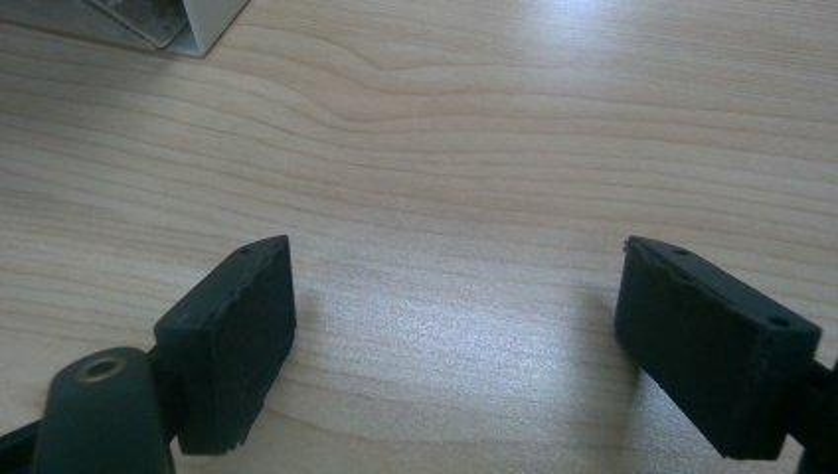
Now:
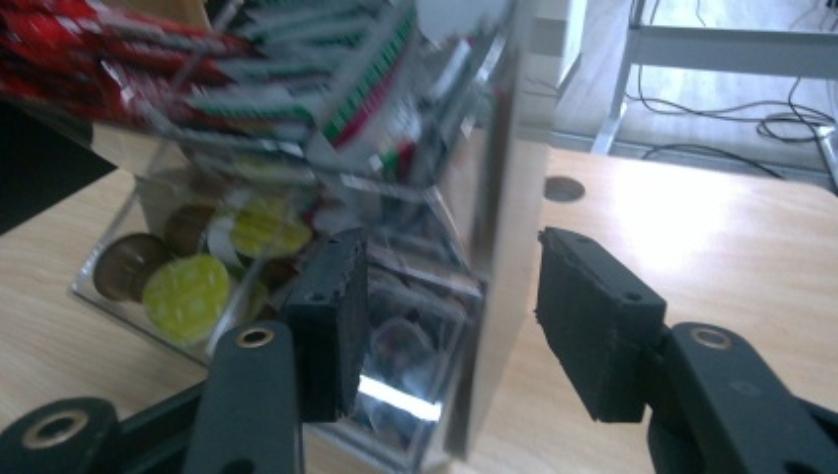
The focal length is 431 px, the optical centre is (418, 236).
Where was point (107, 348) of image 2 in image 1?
out of view
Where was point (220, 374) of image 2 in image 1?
on the gripper
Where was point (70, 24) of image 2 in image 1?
out of view
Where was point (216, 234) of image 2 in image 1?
out of view
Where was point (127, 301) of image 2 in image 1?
out of view
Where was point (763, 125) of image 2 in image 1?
out of view
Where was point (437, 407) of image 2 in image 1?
out of view
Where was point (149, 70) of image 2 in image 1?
out of view
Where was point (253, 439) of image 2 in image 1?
on the gripper
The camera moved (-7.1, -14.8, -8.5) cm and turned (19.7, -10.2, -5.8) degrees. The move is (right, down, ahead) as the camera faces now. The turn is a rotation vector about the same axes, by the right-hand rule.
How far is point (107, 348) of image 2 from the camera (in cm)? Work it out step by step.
Same point in image 1: out of view, so can't triangulate
Estimated depth ≈ 34.4 cm
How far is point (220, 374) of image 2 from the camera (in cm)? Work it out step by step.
Same point in image 1: it moves with the camera, so can't triangulate
Estimated depth ≈ 6.0 cm
